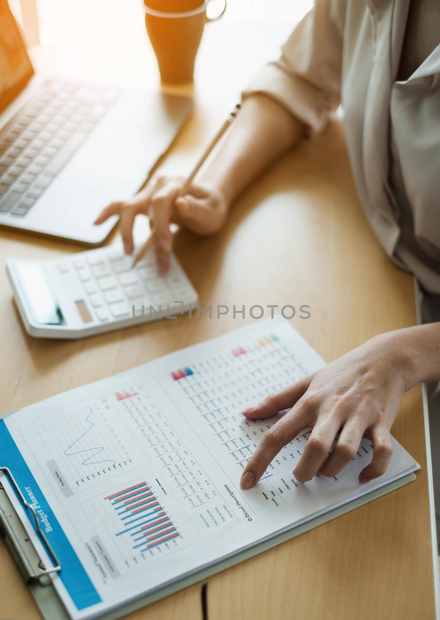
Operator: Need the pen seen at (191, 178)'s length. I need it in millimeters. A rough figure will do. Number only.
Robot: 191
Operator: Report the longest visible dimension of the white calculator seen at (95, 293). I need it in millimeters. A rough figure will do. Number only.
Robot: 160
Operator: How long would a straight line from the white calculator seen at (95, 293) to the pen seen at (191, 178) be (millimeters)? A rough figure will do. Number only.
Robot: 155
